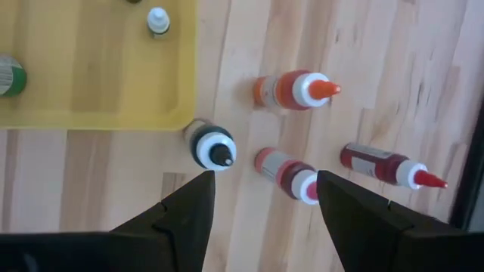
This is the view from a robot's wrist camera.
### Tell me which way, left or right, the TCP should go for the green bottle.
Aligning the TCP with the green bottle requires a shift to the left.

### The green bottle: how far in front of the fingers, along the direction the hand points (cm)?
For the fingertips to be even with the green bottle, the arm must advance 10.0 centimeters.

### up or down in the picture so the gripper points at the green bottle
To face the green bottle head-on, the arm should shift in its camera frame up.

